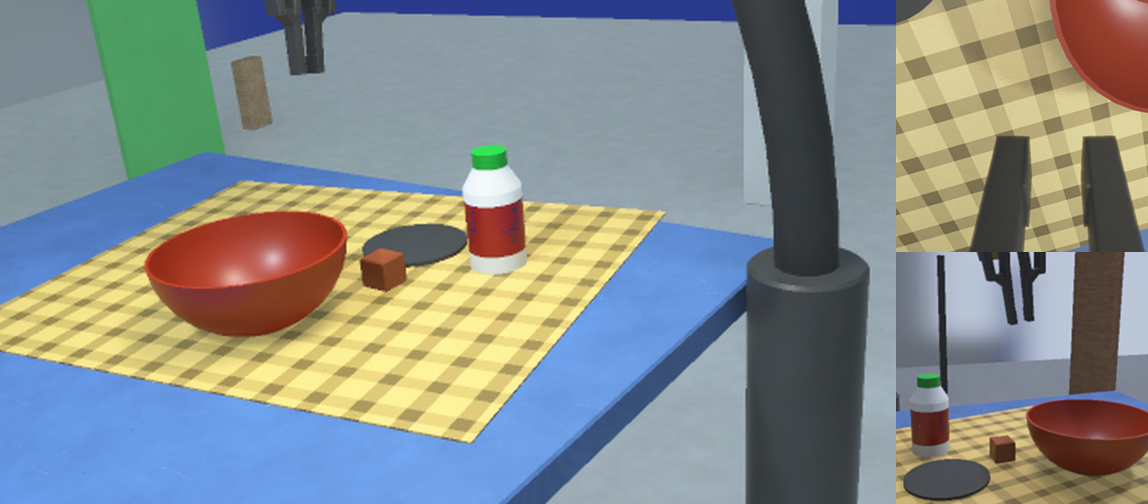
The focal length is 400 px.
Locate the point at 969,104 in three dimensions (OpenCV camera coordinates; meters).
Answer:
(-0.038, -0.015, 0.292)

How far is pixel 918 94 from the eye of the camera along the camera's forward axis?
284 millimetres

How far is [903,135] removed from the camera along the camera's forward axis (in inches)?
11.89

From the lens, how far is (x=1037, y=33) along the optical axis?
0.874 ft

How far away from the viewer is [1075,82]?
0.290 meters

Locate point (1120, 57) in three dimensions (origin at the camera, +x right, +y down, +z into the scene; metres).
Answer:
(0.063, -0.044, 0.252)

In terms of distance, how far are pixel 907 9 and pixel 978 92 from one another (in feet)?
0.241

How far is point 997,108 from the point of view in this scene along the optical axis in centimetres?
29.7

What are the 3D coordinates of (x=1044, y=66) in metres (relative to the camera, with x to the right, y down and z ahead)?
(0.016, -0.042, 0.280)

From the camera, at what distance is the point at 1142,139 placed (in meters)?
0.327

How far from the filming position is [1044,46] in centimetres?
27.2

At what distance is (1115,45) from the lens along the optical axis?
25.3 cm

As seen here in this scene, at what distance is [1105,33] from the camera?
25.0 cm
